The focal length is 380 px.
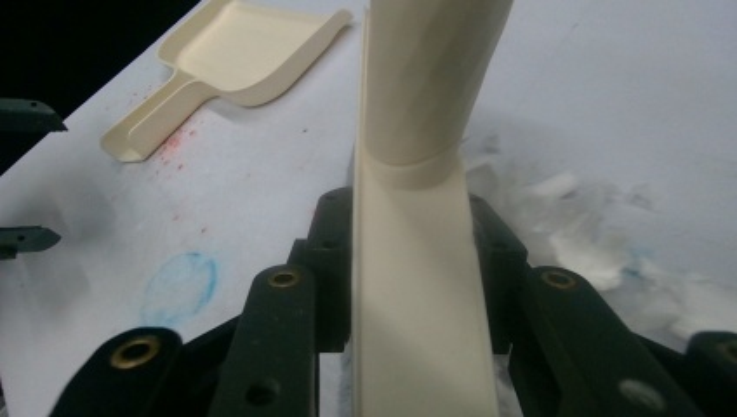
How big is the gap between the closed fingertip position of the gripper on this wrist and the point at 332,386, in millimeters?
67

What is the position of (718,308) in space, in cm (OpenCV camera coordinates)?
(11.0, 3.1, 11.8)

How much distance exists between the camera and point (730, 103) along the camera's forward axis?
0.494 ft

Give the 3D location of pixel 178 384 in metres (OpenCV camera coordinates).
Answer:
(-0.029, 0.027, 0.057)

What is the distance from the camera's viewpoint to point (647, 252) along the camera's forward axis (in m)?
0.132

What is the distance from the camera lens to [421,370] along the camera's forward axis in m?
0.067

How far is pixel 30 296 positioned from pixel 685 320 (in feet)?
1.131

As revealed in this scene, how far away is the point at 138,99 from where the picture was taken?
340 millimetres

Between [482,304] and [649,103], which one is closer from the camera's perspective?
[482,304]

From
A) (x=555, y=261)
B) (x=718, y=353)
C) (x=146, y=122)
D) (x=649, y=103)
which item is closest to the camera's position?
(x=718, y=353)

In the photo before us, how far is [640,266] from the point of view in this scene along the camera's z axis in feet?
0.430

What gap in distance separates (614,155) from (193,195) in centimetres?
22.8

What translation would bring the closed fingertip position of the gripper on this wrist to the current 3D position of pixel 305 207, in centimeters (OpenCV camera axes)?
(-4.2, -0.7, 8.8)

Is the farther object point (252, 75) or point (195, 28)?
point (195, 28)

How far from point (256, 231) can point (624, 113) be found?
185mm

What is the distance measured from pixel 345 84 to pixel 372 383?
21.0 cm

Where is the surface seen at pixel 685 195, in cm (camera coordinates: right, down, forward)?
(11.7, -0.5, 13.8)

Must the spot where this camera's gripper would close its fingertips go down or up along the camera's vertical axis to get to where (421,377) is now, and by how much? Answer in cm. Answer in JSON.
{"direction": "down", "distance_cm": 2.3}

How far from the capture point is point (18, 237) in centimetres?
20.1

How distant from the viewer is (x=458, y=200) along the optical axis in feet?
0.300

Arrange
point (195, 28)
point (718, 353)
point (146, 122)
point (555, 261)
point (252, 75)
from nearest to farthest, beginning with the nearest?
point (718, 353)
point (555, 261)
point (146, 122)
point (252, 75)
point (195, 28)

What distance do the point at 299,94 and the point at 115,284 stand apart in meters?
0.163

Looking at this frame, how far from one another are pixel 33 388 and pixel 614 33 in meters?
0.356

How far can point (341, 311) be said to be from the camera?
0.260ft

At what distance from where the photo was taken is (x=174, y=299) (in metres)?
0.198

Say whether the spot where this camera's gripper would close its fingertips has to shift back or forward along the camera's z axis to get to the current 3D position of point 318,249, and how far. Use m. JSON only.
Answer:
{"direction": "back", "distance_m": 0.032}

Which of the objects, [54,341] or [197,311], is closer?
[197,311]
